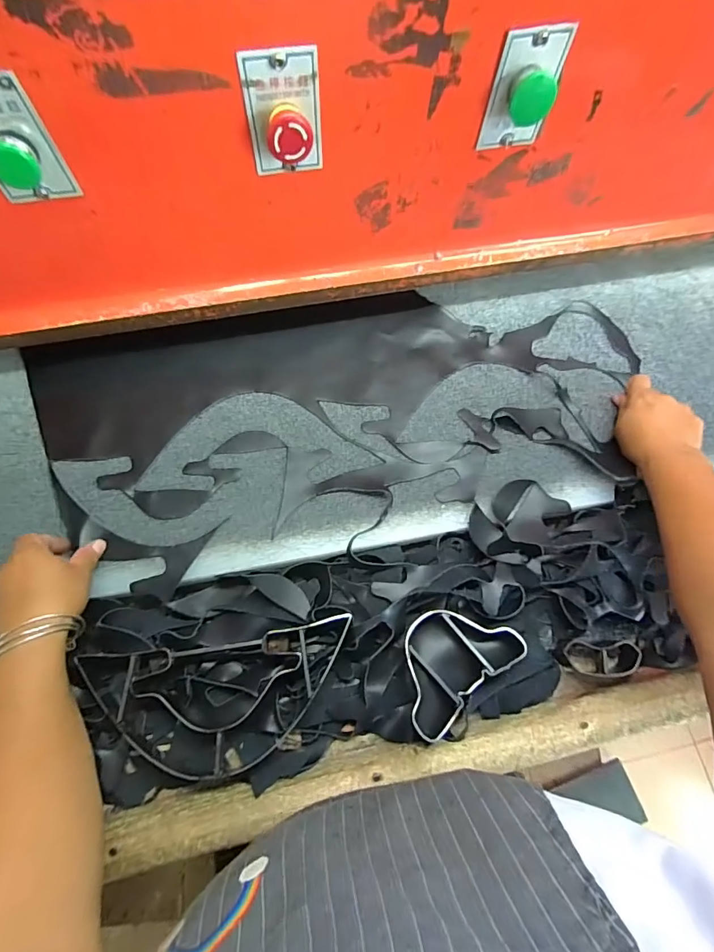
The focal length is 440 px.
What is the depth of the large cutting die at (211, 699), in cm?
41.9
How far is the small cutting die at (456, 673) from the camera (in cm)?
43.5
